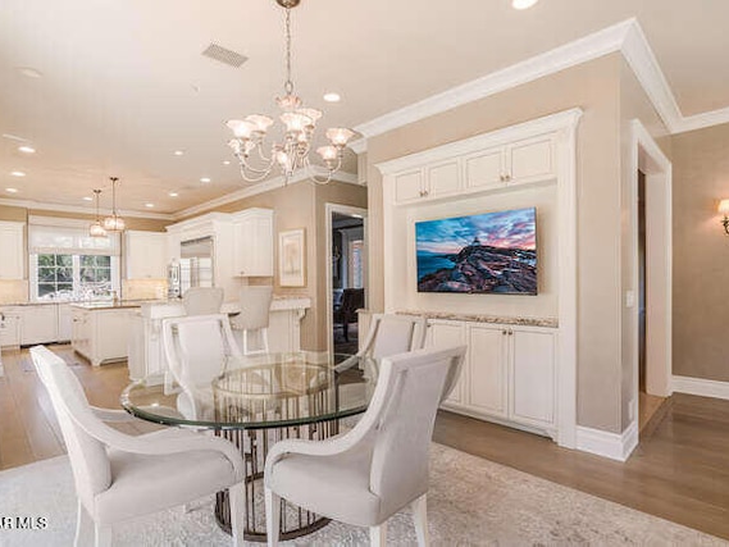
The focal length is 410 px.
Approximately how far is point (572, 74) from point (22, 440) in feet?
16.6

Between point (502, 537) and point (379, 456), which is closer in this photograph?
point (379, 456)

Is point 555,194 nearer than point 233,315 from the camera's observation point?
Yes

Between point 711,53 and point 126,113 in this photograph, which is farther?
point 126,113

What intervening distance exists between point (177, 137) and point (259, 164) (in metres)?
1.41

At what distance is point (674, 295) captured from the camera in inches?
171

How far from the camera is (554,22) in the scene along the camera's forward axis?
2.60 metres

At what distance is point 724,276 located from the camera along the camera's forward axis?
404cm

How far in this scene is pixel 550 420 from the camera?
3.02 meters

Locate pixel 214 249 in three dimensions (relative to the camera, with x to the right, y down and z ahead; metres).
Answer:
(-2.57, -0.42, 6.95)

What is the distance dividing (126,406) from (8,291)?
27.1 feet

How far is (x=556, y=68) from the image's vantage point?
119 inches

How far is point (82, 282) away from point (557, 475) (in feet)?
31.4

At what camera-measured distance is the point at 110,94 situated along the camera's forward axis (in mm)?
3508

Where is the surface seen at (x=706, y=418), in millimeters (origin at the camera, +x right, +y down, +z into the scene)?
(2944, 1247, 3505)

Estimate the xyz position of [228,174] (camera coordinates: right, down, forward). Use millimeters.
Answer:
(-2136, -1550, 6387)

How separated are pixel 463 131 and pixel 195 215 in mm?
7264

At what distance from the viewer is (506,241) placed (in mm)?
3348

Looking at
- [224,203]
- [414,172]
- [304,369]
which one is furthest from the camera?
[224,203]

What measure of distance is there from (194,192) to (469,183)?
5889 mm

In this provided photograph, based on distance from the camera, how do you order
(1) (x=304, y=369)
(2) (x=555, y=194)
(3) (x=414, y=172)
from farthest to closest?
(3) (x=414, y=172), (2) (x=555, y=194), (1) (x=304, y=369)

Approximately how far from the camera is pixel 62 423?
153 centimetres

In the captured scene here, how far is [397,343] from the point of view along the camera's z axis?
2.92 m
